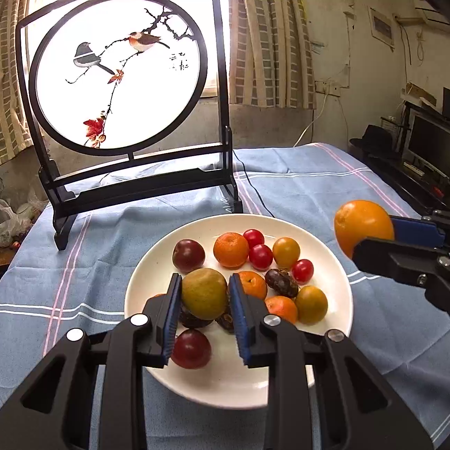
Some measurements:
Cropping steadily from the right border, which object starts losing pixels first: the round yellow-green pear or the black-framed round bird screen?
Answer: The round yellow-green pear.
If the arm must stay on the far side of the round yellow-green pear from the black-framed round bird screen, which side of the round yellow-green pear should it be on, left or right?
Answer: Right.
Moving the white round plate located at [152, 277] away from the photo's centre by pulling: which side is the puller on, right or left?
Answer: Left.
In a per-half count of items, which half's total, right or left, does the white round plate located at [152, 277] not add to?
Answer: Right.
